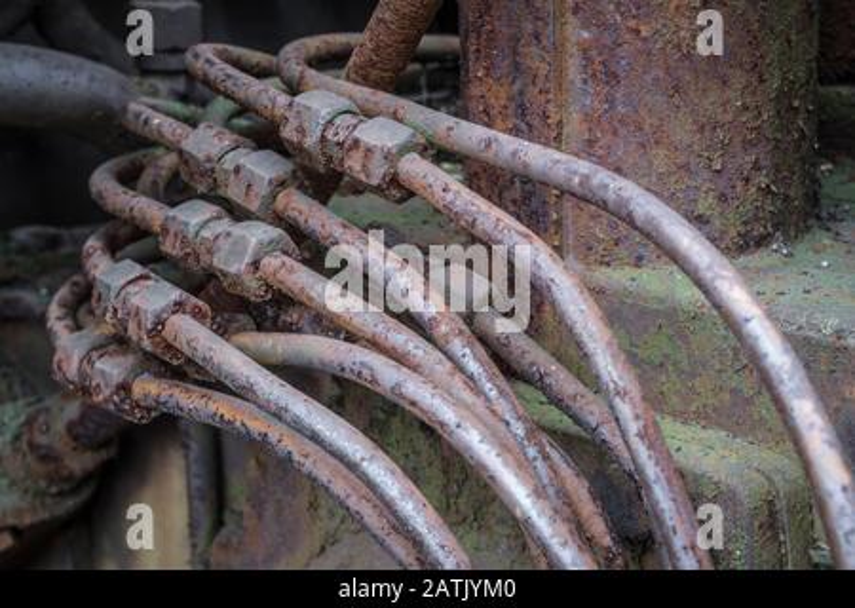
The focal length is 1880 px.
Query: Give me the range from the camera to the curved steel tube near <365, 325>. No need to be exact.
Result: Somewhere near 0.60m.
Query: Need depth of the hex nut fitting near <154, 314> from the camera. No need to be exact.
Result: I'd say 0.63m.
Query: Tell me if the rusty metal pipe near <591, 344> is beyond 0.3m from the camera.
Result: yes
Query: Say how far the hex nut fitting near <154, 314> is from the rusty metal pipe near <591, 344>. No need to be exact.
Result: 0.16m or so.
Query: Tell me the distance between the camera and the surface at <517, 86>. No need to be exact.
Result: Roughly 0.65m.
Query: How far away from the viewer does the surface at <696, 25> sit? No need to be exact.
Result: Around 0.63m.
